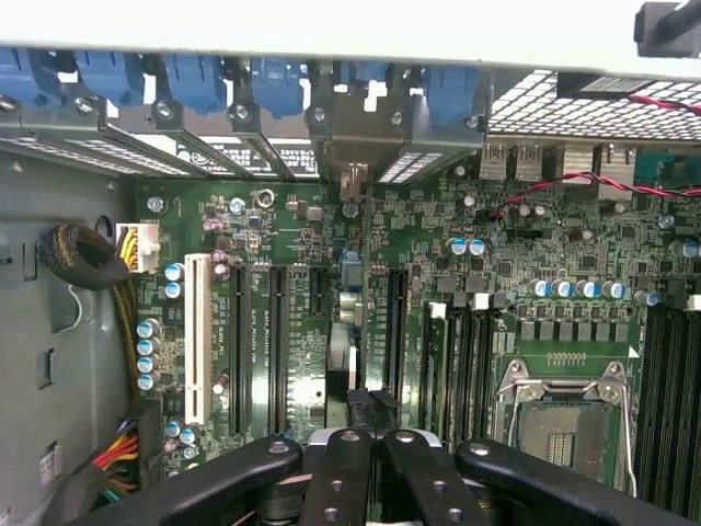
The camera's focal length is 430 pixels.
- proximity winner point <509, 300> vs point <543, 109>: Point <543, 109>.
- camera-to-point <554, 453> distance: 9.3 in.
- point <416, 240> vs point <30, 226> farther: Point <416, 240>.
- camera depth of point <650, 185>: 9.0 in.
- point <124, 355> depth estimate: 8.8 in.
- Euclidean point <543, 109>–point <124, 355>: 8.8 in.
